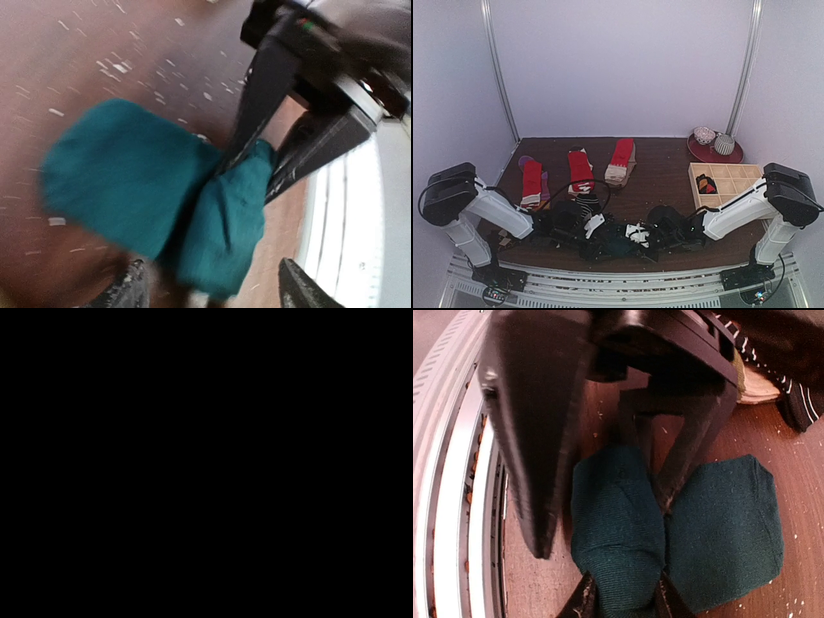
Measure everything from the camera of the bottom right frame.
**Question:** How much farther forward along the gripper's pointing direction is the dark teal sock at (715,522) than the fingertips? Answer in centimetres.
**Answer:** 3.0 centimetres

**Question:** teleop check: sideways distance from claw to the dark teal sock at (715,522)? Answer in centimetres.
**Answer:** right: 5.3 centimetres

